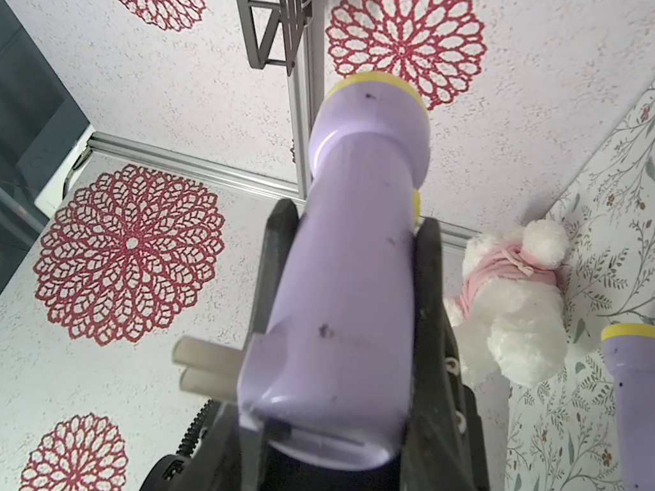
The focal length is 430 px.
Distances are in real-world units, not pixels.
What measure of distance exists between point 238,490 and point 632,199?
19.43 inches

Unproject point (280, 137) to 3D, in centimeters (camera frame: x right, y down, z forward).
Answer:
(-8.7, -19.0, 77.5)

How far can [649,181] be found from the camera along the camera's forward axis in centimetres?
42.4

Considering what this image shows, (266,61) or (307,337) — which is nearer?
(307,337)

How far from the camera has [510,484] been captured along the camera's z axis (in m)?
0.628

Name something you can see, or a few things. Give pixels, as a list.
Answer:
- plug (206, 366)

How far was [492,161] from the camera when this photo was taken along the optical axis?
0.674m

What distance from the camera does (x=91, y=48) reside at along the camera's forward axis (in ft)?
2.323

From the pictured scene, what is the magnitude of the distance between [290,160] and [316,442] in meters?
0.766

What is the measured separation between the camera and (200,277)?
85.3 cm

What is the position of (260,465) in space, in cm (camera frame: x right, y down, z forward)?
(-2.0, 5.9, 13.2)

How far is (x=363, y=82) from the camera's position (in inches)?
5.84

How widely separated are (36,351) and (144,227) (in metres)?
0.278

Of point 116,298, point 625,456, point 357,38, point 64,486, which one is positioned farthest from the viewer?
point 116,298

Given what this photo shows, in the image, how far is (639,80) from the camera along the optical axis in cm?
49.0

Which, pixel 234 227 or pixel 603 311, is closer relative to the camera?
pixel 603 311

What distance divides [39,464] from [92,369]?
0.478 ft

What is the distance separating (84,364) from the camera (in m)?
0.789
